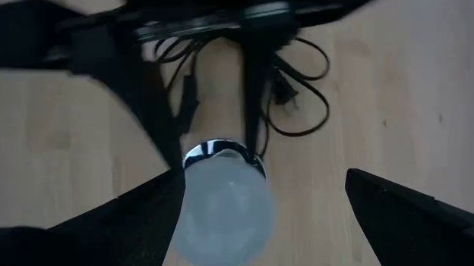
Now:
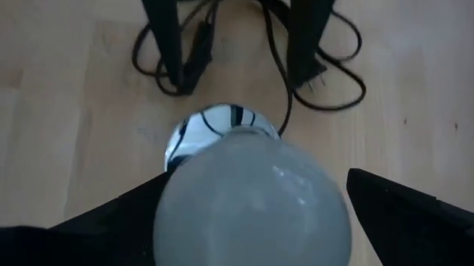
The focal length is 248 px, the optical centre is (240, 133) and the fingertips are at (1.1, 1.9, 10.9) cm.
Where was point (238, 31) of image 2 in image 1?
[221, 70]
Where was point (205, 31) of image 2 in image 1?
[190, 81]
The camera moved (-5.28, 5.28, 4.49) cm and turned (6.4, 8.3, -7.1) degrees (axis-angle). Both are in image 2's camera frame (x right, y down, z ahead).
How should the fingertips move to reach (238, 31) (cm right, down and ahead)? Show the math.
Match in image 1: (221, 70)
Lens distortion: small
Without the rotation = (221, 70) rotated by (-6.4, -8.3, 7.1) degrees = (191, 94)
Disparity in y = 94 − 31 = 63 px
Pixels from centre = 94 − 133 = -39 px
Depth = (focal length × move down − pixels from centre × move ahead) / disparity = (248 × 5.28 − (-39) × 4.49) / 63 = (1309.44 − (-175.11)) / 63 = 1484.55 / 63 = 23.6 cm
Right of the camera = (x − centre x) × depth / focal length = (238 − 240) × 23.6 / 248 = -0.2 cm
Down from the camera = (y − centre y) × depth / focal length = (31 − 133) × 23.6 / 248 = -9.7 cm
From the fingertips = (right, down, depth) − fingertips = (-0.2, -9.7, 23.6) − (1.1, 1.9, 10.9) = (-1.3, -11.6, 12.7) cm
Between the fingers? no
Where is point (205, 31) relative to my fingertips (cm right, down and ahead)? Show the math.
Match in image 1: (190, 81)
Lens distortion: small
Without the rotation = (190, 81) rotated by (-6.4, -8.3, 7.1) degrees = (158, 100)
Disparity in y = 100 − 31 = 69 px
Pixels from centre = 100 − 133 = -33 px
Depth = (focal length × move down − pixels from centre × move ahead) / disparity = (248 × 5.28 − (-33) × 4.49) / 69 = (1309.44 − (-148.17)) / 69 = 1457.61 / 69 = 21.1 cm
Right of the camera = (x − centre x) × depth / focal length = (205 − 240) × 21.1 / 248 = -3.0 cm
Down from the camera = (y − centre y) × depth / focal length = (31 − 133) × 21.1 / 248 = -8.7 cm
From the fingertips = (right, down, depth) − fingertips = (-3.0, -8.7, 21.1) − (1.1, 1.9, 10.9) = (-4.1, -10.6, 10.2) cm
Between the fingers? no
